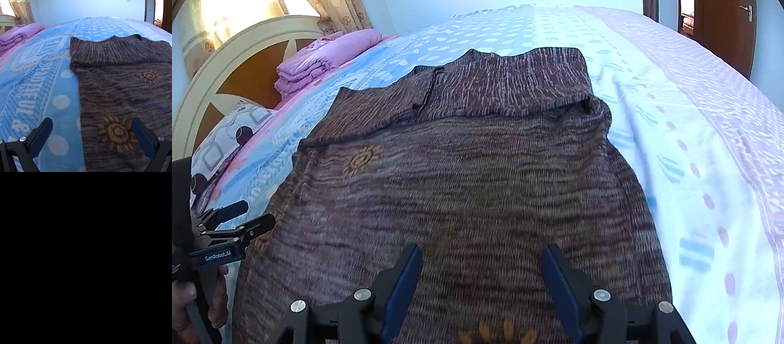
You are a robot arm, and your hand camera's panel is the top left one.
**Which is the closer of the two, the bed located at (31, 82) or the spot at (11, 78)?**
bed located at (31, 82)

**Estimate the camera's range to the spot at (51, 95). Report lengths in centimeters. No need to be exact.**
17

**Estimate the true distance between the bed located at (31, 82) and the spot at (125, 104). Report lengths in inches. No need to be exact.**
8

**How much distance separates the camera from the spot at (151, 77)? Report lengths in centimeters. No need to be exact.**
17

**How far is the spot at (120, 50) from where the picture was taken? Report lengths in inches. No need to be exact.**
10

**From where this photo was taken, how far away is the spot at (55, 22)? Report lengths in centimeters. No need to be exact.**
182

